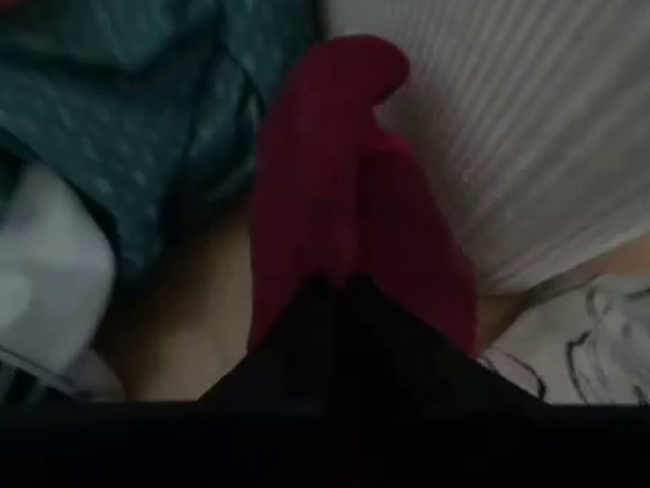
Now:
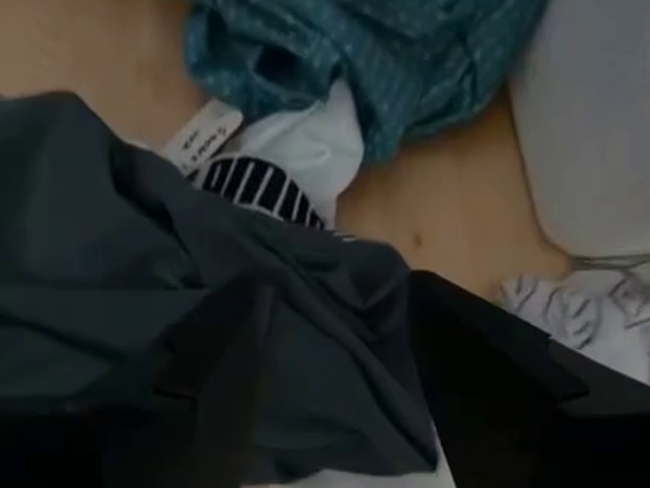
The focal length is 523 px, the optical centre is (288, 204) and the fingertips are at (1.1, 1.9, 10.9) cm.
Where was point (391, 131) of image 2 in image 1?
[129, 215]
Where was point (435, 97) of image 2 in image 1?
[211, 142]
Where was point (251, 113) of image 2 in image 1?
out of view
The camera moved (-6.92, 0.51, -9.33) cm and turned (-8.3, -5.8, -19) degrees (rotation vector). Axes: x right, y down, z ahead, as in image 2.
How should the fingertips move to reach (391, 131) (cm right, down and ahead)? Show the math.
Match in image 1: (129, 215)
Lens distortion: small
Without the rotation = (129, 215) rotated by (8.3, 5.8, 19) degrees = (200, 97)
Disparity in x = 200 - 391 = -191 px
Pixels from centre = 200 - 288 = -88 px
Depth = (focal length · move right - pixels from centre · move ahead) / disparity = (523 · (-6.92) - (-88) · (-9.33)) / (-191) = (-3619.16 - 821.04) / (-191) = -4440.2 / (-191) = 23.2 cm
Right of the camera = (x - centre x) · depth / focal length = (391 - 288) · 23.2 / 523 = 4.6 cm
Down from the camera = (y - centre y) · depth / focal length = (131 - 204) · 23.2 / 523 = -3.2 cm
Offset = (right, down, depth) - fingertips = (4.6, -3.2, 23.2) - (1.1, 1.9, 10.9) = (3.5, -5.1, 12.3) cm
Would closing now pinch that exact spot? no
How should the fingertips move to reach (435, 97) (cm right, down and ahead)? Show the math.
Match in image 1: (211, 142)
Lens distortion: small
Without the rotation = (211, 142) rotated by (8.3, 5.8, 19) degrees = (300, 52)
Disparity in x = 300 - 435 = -135 px
Pixels from centre = 300 - 288 = 12 px
Depth = (focal length · move right - pixels from centre · move ahead) / disparity = (523 · (-6.92) - 12 · (-9.33)) / (-135) = (-3619.16 - (-111.96)) / (-135) = -3507.2 / (-135) = 26.0 cm
Right of the camera = (x - centre x) · depth / focal length = (435 - 288) · 26.0 / 523 = 7.3 cm
Down from the camera = (y - centre y) · depth / focal length = (97 - 204) · 26.0 / 523 = -5.3 cm
Offset = (right, down, depth) - fingertips = (7.3, -5.3, 26.0) - (1.1, 1.9, 10.9) = (6.2, -7.2, 15.1) cm
Would closing now pinch that exact spot? no
